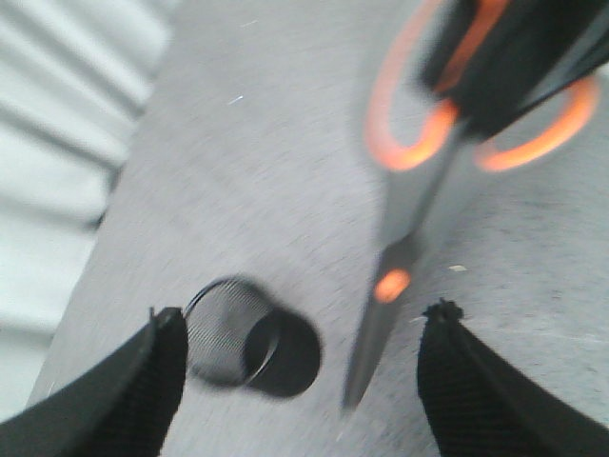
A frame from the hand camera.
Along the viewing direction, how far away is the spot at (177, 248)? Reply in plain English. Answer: The distance between the lens and the spot at (177, 248) is 0.540 m.
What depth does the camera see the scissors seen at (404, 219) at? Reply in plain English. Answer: The scissors seen at (404, 219) sits 0.199 m from the camera.
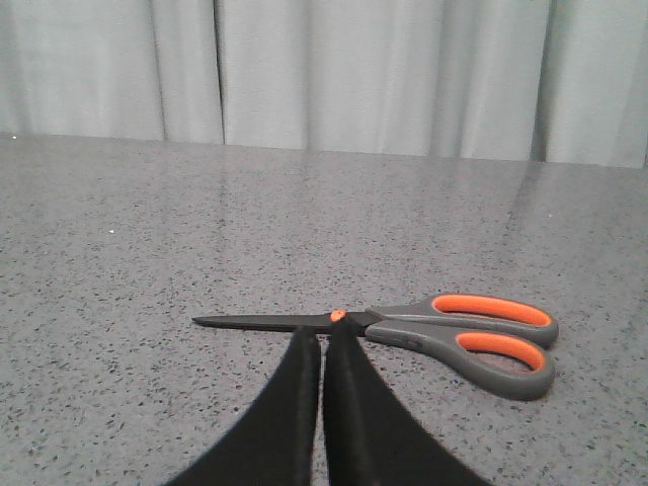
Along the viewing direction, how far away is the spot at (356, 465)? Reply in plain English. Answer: The distance between the lens and the spot at (356, 465) is 0.065 m.
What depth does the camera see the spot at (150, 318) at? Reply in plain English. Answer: The spot at (150, 318) sits 0.282 m from the camera.
